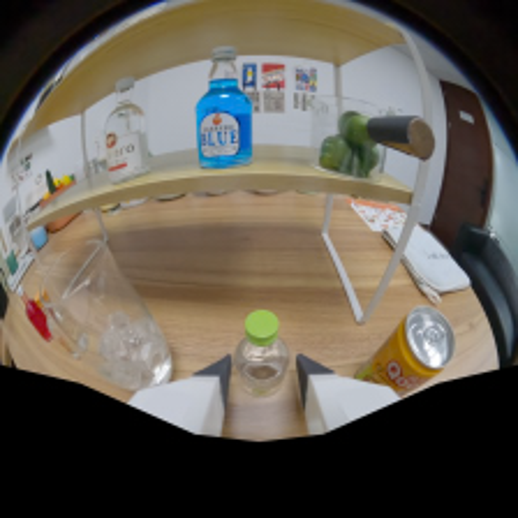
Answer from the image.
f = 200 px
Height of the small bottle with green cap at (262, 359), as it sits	3.9 in
